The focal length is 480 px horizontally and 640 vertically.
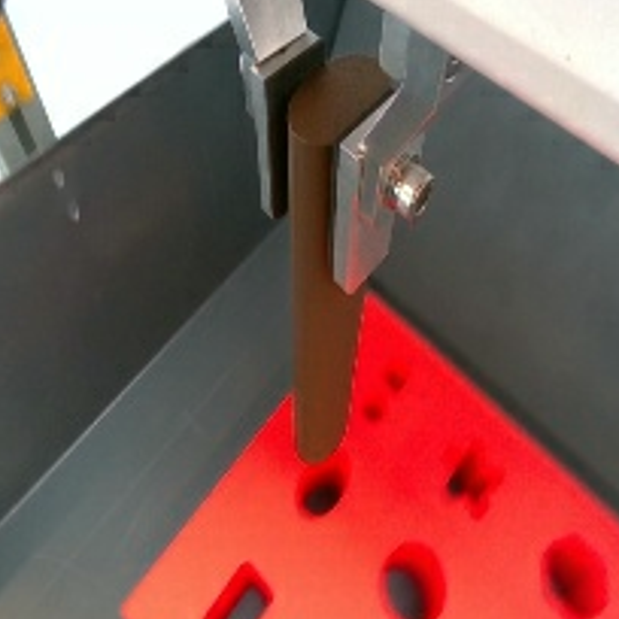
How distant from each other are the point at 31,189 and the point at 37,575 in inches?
7.46

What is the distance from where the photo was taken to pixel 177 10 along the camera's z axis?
37.0 cm

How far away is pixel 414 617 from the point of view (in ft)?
0.96

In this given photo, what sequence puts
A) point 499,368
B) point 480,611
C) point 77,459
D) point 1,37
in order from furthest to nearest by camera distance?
point 499,368, point 77,459, point 1,37, point 480,611

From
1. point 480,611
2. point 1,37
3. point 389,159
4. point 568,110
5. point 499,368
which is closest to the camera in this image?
point 568,110

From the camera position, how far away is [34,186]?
11.02 inches

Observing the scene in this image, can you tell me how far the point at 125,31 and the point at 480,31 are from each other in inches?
13.44

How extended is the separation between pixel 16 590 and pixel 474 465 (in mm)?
307

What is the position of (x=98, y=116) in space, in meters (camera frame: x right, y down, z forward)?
(-0.133, -0.091, 0.296)

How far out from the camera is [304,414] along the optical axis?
205 millimetres

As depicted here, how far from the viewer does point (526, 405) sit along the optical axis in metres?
0.36

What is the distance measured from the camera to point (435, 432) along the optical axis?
308mm

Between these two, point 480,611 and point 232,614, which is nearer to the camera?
point 480,611

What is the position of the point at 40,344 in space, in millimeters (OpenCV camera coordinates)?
(-178, 17, 308)

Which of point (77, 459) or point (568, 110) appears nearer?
point (568, 110)

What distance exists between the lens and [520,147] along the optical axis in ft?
1.16

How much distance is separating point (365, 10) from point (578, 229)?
21.9cm

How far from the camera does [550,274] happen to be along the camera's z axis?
0.35 meters

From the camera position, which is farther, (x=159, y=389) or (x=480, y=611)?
(x=159, y=389)

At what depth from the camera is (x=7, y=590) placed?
0.995 feet

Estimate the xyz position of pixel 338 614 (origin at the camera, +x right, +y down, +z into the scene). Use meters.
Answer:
(0.016, 0.126, 0.259)

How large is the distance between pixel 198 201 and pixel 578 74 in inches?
13.19

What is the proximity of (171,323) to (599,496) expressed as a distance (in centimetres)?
34.0
